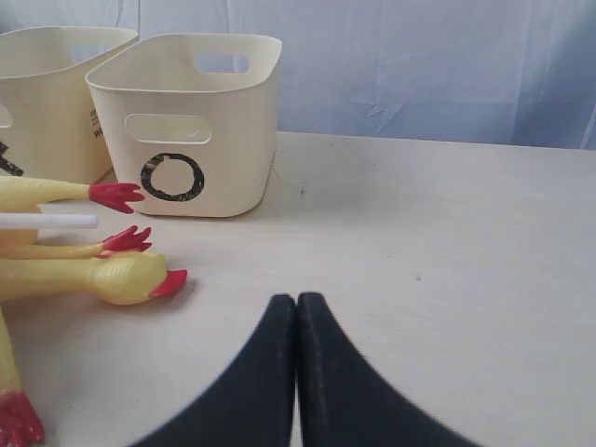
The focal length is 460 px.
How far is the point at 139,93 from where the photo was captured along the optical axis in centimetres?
40.7

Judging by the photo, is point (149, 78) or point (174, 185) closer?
point (174, 185)

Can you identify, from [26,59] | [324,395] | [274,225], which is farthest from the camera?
[26,59]

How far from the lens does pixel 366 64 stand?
741 millimetres

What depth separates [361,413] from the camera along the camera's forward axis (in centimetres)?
6.6

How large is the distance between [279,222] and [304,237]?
0.039 meters

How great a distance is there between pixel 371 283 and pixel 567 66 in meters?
0.525

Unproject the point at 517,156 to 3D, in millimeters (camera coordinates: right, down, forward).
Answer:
(298, -64, 625)

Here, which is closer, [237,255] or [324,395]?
[324,395]

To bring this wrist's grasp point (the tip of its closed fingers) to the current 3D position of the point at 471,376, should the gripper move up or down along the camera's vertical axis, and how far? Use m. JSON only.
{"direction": "down", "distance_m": 0.089}

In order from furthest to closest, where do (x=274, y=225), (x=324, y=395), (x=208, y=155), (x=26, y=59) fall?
(x=26, y=59)
(x=274, y=225)
(x=208, y=155)
(x=324, y=395)

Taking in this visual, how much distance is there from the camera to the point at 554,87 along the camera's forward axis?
2.340ft

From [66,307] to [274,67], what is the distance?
11.57 inches

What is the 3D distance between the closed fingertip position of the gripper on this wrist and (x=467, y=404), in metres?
0.239

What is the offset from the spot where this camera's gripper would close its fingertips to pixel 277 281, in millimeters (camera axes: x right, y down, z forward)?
(-16, 37, 287)

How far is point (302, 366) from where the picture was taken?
0.308ft

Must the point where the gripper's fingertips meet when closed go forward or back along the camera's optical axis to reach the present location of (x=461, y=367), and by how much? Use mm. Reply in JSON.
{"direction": "forward", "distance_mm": 210}

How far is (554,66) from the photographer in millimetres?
697

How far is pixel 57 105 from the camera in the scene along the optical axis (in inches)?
18.64

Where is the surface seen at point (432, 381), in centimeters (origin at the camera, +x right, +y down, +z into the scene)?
(9.4, 12.3, 32.1)

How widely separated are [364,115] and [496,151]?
230mm

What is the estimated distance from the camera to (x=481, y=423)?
29.5 centimetres

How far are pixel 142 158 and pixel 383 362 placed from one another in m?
0.290

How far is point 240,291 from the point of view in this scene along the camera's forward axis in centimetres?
39.5

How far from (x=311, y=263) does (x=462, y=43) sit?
0.467 metres

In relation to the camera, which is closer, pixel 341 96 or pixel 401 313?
pixel 401 313

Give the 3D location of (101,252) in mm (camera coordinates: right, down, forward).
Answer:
(-161, 40, 382)
